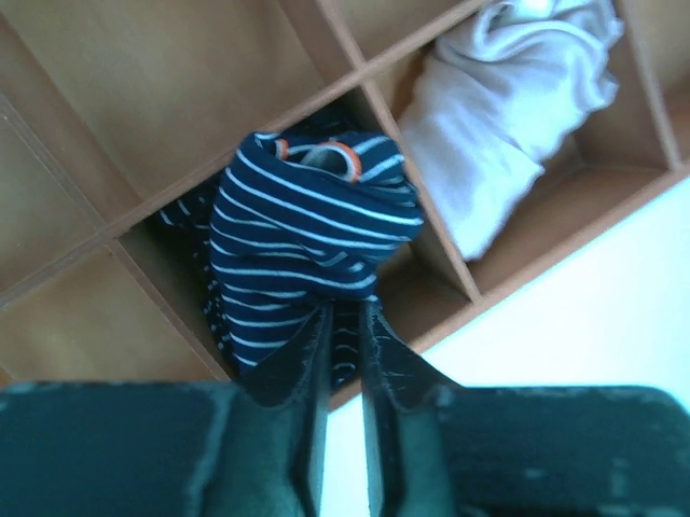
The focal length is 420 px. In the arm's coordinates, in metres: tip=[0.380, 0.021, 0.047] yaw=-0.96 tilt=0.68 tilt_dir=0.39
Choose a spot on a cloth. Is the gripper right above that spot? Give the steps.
Cloth: at (504, 88)
Spot straight below the gripper: (343, 311)
Offset right in the picture: about 0.063 m
Offset up in the picture: about 0.078 m
Picture right, in the arm's axes = (cos(yaw), sin(yaw)) = (cos(-0.96), sin(-0.96)) = (0.574, -0.819)
Picture up, in the arm's axes = (-sin(yaw), cos(yaw)) = (0.819, 0.574)
Move = offset right * picture right + offset up * picture up = 0.063 * (0.574, -0.819) + 0.078 * (0.819, 0.574) = (0.100, -0.007) m
New position = tip + move = (0.380, 0.021) + (0.100, -0.007) = (0.480, 0.014) m
Length of the move = sqrt(0.100^2 + (-0.007)^2) = 0.100 m
Lined up (within 0.02 m)? 0.100 >= 0.02, so no
